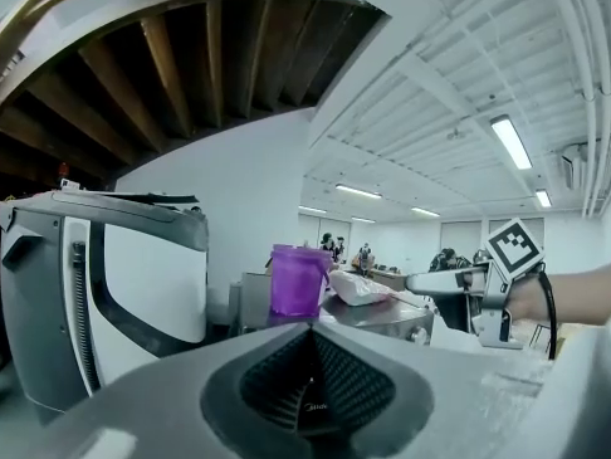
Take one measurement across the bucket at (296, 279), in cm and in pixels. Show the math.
Actual size ≈ 14.1 cm
Edge pixels: (270, 281), (327, 281)
Size in the image = 327 − 270 = 57 px
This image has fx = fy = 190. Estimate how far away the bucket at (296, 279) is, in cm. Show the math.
Depth = focal length × actual size / size in the image = 190 × 14.1 / 57 = 47.0 cm
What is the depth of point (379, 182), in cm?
393.3
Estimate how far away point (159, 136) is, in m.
1.212
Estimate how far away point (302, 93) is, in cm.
159.2
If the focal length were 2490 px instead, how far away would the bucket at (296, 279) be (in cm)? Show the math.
Depth = focal length × actual size / size in the image = 2490 × 14.1 / 57 = 615.9 cm
